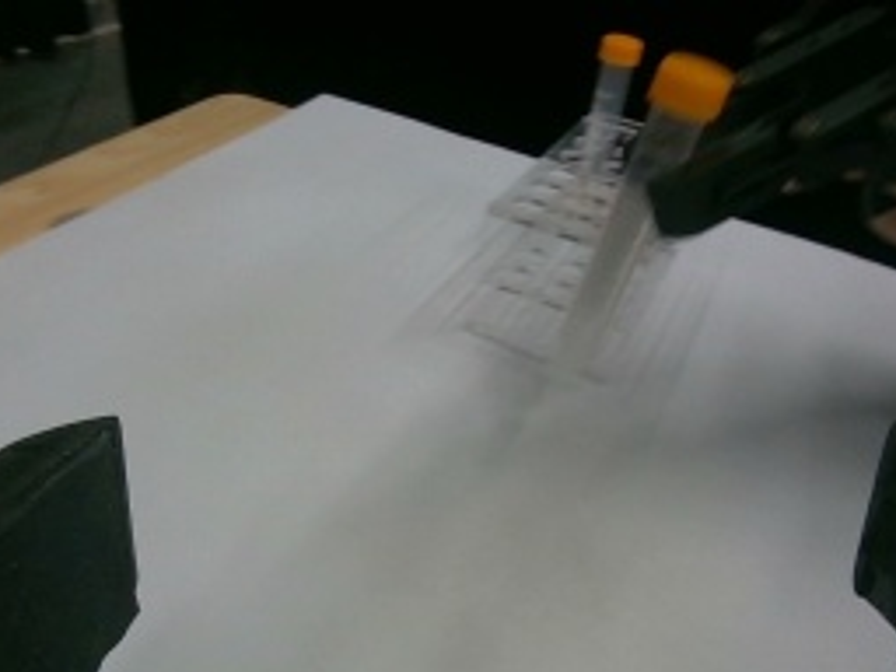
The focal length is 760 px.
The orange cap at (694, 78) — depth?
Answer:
Estimated at 8.3 in.
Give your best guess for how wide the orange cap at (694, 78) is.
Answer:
Maybe 0.8 in.
